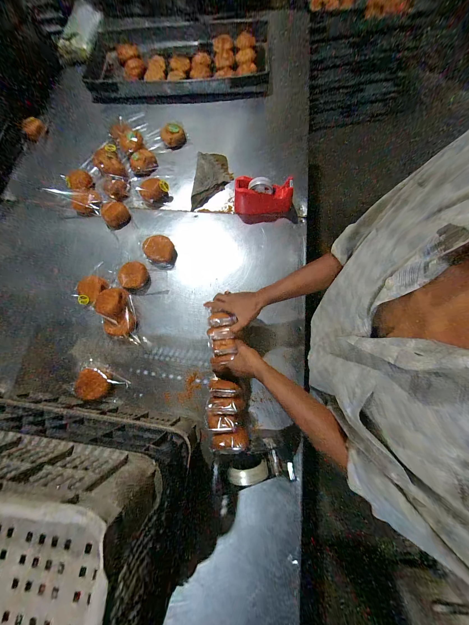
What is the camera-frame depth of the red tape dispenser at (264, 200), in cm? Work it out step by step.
Opposite edges: (234, 196), (292, 196)
True span across the line of sight ≈ 20.6 cm
Apparent span = 292 − 234 = 58 px
Focal length ≈ 210 px
Distance from the camera = focal length × true span / apparent span = 210 × 20.6 / 58 = 74.6 cm
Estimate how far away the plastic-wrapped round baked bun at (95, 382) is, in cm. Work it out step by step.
Opposite edges: (74, 384), (112, 384)
True span across the line of sight ≈ 11.3 cm
Apparent span = 112 − 74 = 38 px
Distance from the camera = focal length × true span / apparent span = 210 × 11.3 / 38 = 62.4 cm
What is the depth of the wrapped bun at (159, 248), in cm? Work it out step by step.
Opposite edges: (142, 250), (176, 250)
True span across the line of sight ≈ 11.6 cm
Apparent span = 176 − 142 = 34 px
Distance from the camera = focal length × true span / apparent span = 210 × 11.6 / 34 = 71.6 cm
